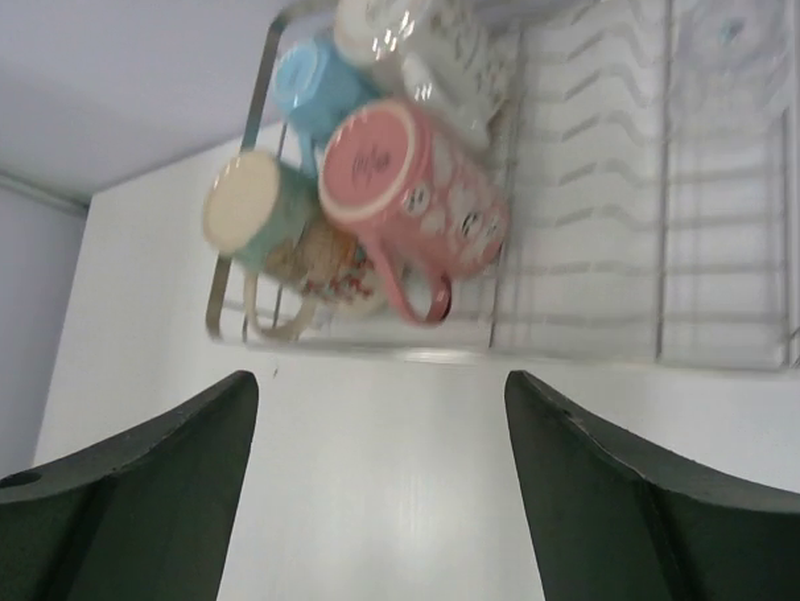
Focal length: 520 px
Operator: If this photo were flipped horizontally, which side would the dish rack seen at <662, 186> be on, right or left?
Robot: left
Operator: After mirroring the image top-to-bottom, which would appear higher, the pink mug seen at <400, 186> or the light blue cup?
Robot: the pink mug
